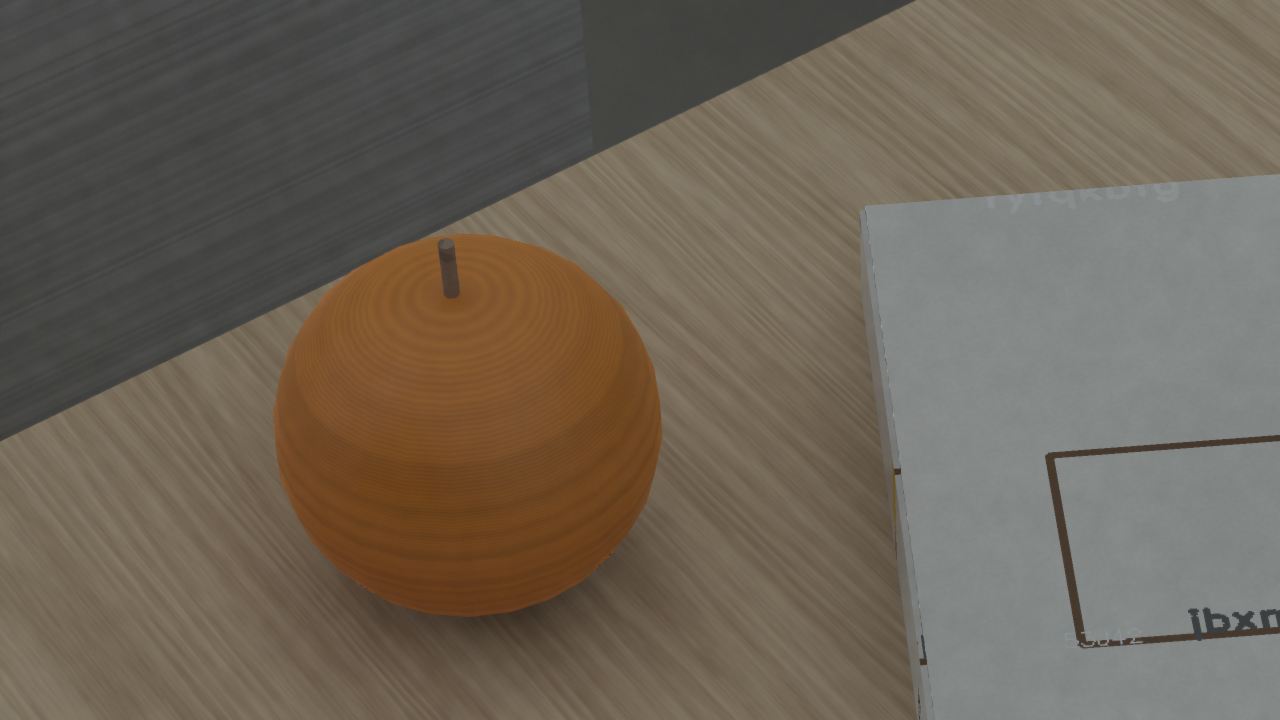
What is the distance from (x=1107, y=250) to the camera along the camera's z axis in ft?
2.19

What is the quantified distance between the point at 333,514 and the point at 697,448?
3.04 inches

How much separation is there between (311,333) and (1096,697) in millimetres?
133

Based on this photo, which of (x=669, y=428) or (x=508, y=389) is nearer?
(x=508, y=389)

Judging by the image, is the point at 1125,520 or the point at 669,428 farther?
the point at 669,428

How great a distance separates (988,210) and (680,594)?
87 millimetres

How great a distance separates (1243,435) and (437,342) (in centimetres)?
12.8

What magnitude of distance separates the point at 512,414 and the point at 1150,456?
0.336 ft

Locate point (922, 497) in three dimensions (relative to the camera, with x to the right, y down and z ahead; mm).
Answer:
(44, 21, 629)

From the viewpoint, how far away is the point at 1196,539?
619 millimetres

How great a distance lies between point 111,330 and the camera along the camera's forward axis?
1.09 metres

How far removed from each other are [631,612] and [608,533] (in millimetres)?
24

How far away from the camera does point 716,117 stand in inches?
28.81

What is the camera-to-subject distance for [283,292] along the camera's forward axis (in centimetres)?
112.1

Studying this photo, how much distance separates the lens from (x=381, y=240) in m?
1.13

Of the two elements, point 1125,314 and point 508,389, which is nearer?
point 508,389

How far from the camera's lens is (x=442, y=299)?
24.28 inches

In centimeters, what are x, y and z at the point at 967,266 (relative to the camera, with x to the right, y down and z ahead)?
(5.4, -1.5, 66.7)

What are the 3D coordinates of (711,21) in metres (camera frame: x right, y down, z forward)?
(0.037, -0.174, 2.081)

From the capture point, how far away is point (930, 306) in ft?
2.17

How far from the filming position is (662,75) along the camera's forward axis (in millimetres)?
2051
